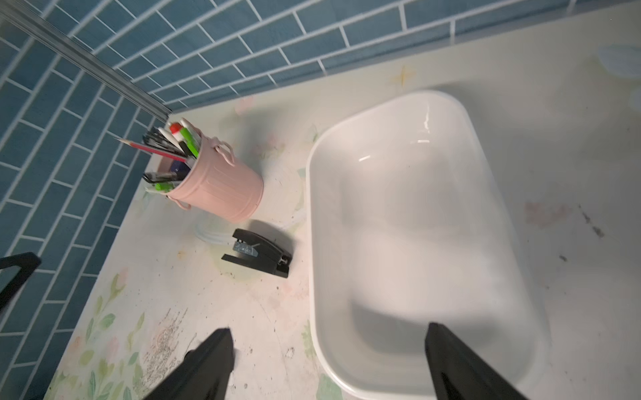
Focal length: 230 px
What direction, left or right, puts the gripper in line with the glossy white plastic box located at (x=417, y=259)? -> Hmm, right.
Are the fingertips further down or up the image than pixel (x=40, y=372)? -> In the image, the fingertips appear further up.
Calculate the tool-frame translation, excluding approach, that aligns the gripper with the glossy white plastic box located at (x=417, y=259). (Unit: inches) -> Go 4 inches right and 3 inches down.
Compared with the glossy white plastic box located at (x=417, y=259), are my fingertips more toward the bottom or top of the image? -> The fingertips are closer to the bottom edge than the glossy white plastic box located at (x=417, y=259).
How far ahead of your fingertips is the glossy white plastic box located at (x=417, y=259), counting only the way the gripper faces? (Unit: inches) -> 5 inches forward.
